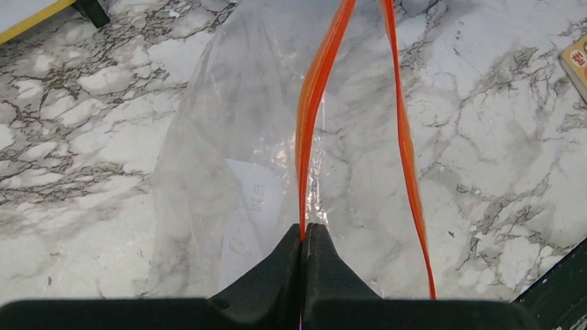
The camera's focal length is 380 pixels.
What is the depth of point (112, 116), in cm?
31.1
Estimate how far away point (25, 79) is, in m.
0.30
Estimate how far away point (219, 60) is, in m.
0.34
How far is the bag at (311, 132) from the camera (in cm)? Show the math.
Real size ≈ 22.1 cm
Endpoints: (168, 131), (408, 133)
Size in the image = √((408 - 168)² + (133 - 131)²) = 240 px
Depth = focal length · real size / size in the image = 380 · 22.1 / 240 = 35.0 cm
